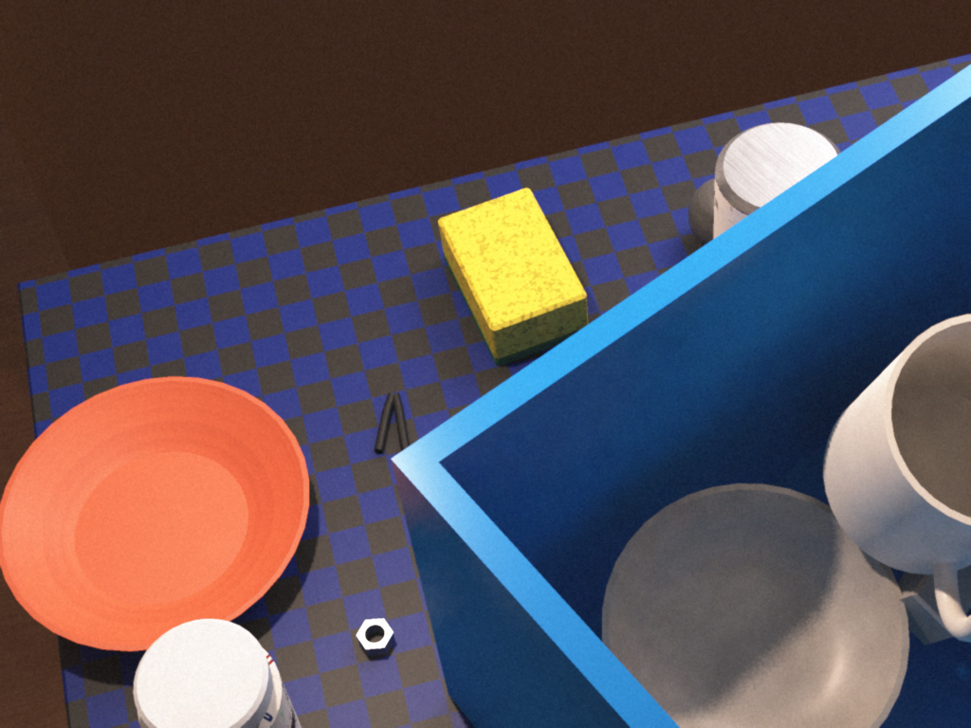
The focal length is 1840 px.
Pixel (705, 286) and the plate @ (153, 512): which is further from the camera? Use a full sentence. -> Between pixel (705, 286) and the plate @ (153, 512), the greater distance from the camera belongs to the plate @ (153, 512).
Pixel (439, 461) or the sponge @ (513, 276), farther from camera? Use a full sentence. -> Of the two, pixel (439, 461) and the sponge @ (513, 276), the farther is the sponge @ (513, 276).
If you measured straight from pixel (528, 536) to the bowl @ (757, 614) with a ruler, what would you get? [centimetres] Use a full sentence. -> Measured point to point, pixel (528, 536) and the bowl @ (757, 614) are 11.2 centimeters apart.
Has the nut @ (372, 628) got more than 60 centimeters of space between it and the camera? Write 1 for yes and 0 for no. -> 1
